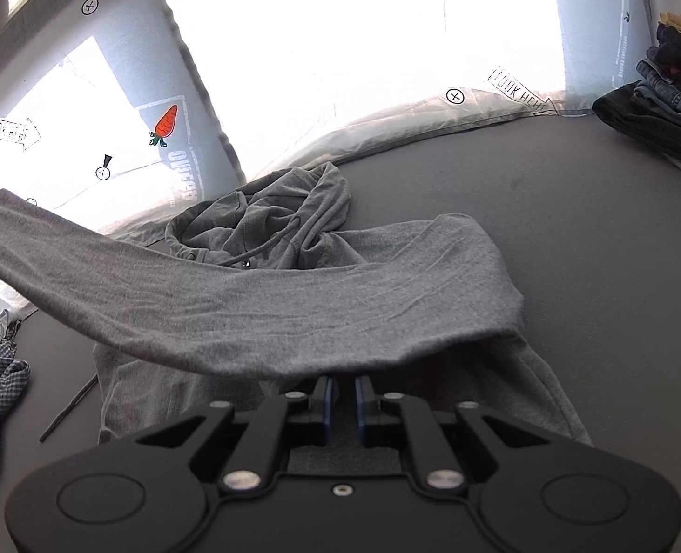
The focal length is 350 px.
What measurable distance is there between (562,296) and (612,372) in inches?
2.90

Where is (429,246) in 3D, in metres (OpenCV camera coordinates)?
(0.065, -0.022, 0.249)

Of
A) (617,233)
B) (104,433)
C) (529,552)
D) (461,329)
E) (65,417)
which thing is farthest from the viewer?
(65,417)

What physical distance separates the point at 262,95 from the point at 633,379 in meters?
0.513

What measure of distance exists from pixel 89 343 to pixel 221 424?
1.438 ft

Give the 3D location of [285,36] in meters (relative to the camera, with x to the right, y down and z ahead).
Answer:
(-0.074, -0.320, 0.378)

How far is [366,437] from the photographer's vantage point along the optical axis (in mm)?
89

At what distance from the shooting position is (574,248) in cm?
25.4

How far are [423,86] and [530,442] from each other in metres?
0.536

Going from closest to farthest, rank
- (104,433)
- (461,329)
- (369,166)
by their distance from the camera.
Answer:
(461,329) < (104,433) < (369,166)

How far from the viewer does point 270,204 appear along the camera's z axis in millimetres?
410

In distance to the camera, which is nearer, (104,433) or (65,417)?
(104,433)

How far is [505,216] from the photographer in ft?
1.020

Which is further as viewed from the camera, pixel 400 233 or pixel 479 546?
pixel 400 233

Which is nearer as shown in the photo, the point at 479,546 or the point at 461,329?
the point at 479,546

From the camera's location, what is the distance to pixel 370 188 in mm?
423

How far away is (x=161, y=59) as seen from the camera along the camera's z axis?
0.363 m

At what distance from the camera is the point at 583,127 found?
413 mm

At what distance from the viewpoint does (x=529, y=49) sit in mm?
423

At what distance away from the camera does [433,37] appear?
16.18 inches

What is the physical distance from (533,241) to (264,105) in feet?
1.262

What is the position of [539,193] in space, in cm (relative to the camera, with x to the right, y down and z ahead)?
(21.2, -9.1, 32.2)

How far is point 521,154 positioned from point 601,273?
23.0cm
